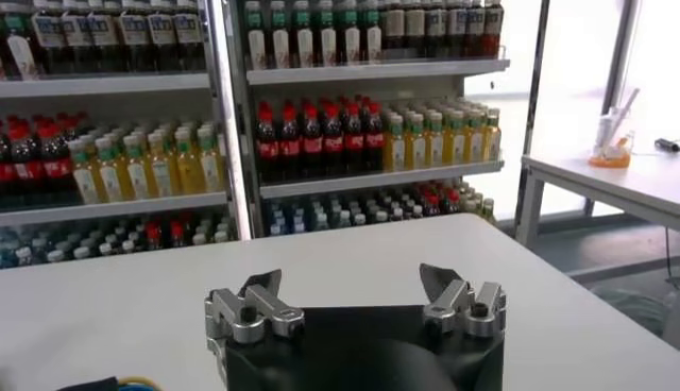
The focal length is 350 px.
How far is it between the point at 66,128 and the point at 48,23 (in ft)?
0.95

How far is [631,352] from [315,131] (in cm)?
94.4

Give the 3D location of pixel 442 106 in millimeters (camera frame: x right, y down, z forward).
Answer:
(363, -344, 1297)

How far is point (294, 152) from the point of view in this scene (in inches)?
44.74

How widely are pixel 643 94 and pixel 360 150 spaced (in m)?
1.95

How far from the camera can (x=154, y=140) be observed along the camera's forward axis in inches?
41.39

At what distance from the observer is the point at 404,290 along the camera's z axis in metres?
0.48

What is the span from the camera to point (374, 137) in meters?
1.17

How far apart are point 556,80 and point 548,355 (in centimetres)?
197.4

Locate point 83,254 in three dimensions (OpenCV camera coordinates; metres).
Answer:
(-0.817, 0.170, 1.093)

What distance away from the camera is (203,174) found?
1.10m

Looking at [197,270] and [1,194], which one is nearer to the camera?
[197,270]

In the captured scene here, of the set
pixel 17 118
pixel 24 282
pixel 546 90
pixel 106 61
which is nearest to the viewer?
pixel 24 282

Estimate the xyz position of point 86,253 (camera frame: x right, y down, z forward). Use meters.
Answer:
(-0.813, 0.168, 1.100)

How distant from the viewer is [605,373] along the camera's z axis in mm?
342

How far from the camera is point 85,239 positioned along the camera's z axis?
117.0 cm

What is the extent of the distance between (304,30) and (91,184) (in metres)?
0.79

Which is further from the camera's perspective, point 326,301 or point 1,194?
point 1,194

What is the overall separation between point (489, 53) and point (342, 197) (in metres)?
0.73

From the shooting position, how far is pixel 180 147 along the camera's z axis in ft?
3.52

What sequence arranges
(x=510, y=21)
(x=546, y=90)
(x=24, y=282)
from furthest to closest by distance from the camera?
(x=546, y=90) > (x=510, y=21) > (x=24, y=282)

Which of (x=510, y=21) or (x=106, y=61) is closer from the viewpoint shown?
(x=106, y=61)

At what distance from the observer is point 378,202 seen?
1.39m
